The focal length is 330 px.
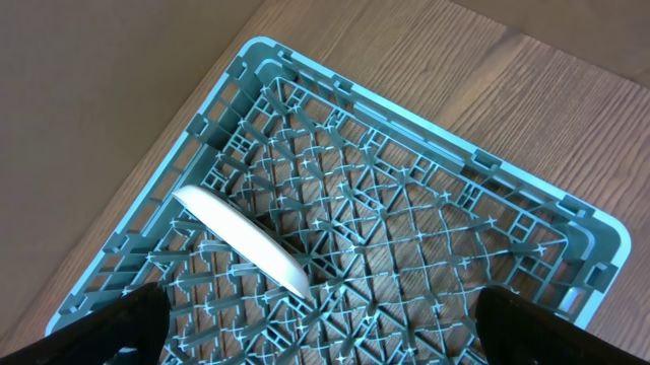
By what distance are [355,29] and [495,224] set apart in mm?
357

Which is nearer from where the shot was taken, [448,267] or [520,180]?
[520,180]

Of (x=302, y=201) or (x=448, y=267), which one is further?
(x=302, y=201)

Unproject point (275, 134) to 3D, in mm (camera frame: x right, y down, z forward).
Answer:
(-71, -72, 505)

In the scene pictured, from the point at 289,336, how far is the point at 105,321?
0.412 meters

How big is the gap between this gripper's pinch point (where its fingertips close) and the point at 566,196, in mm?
333

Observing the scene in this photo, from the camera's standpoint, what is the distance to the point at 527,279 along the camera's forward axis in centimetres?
39.3

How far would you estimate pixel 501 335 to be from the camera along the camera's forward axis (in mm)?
83

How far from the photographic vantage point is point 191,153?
470 mm

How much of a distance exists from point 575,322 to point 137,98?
59.6 centimetres

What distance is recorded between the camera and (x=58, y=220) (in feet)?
1.644

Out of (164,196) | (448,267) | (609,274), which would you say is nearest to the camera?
(609,274)

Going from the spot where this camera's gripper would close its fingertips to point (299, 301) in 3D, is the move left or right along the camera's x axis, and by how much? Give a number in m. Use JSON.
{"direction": "left", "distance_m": 0.031}

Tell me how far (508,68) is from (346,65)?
0.759ft

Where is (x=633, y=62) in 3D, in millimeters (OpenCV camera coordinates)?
(383, -147, 403)

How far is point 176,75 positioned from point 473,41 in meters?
0.456

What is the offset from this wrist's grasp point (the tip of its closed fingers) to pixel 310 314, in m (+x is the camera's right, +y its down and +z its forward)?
(-0.015, 0.142, 0.340)

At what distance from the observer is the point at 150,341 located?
0.280 ft

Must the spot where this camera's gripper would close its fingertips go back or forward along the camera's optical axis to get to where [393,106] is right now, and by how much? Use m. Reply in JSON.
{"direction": "forward", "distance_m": 0.285}

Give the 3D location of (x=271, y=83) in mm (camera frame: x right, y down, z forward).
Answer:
(-78, -152, 512)

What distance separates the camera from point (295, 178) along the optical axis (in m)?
0.482

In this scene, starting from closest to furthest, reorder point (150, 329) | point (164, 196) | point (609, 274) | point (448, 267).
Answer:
point (150, 329)
point (609, 274)
point (448, 267)
point (164, 196)

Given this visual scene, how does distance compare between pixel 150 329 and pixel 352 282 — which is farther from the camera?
pixel 352 282

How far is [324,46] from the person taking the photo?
532 mm

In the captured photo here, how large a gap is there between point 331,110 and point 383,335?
31.9cm

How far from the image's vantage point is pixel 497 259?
1.329 feet

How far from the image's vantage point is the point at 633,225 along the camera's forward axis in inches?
15.44
